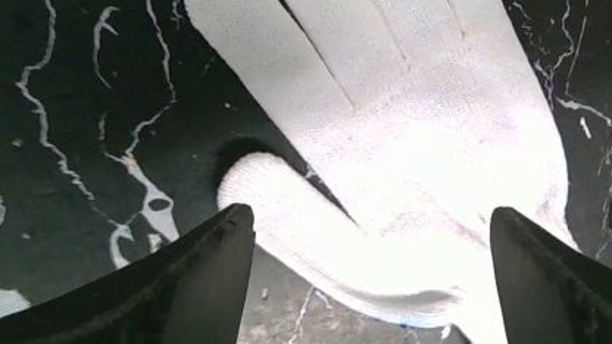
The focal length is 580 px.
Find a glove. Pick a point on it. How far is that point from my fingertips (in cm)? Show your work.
Where the fingertips would meet: at (371, 218), depth ≈ 14.9 cm
Glove: at (403, 90), depth ≈ 23.1 cm
Forward = object depth − fingertip depth = 23.1 − 14.9 = 8.2 cm
Right of the fingertips ≈ 1.3 cm
Down from the fingertips ≈ -4.1 cm
Distance = √(forward² + right² + down²) = √(8.2² + 1.3² + (-4.1)²) = 9.3 cm
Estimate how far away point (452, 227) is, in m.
0.24
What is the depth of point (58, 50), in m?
0.19
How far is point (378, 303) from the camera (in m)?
0.24
